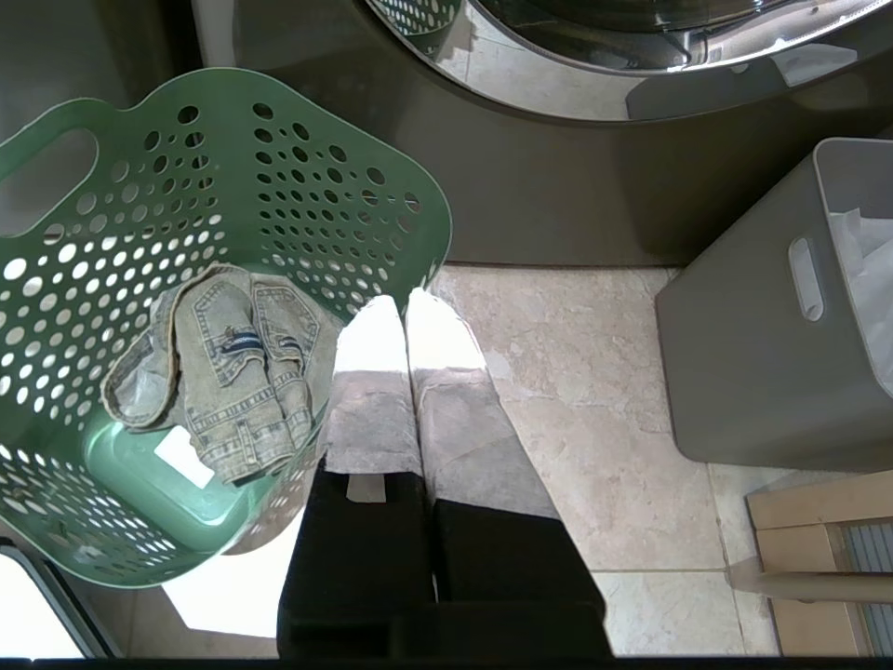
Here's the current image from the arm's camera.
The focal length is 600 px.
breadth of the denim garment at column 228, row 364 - 199 millimeters
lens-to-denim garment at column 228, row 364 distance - 622 millimeters
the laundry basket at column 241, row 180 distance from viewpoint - 606 millimeters
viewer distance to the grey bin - 567 millimeters
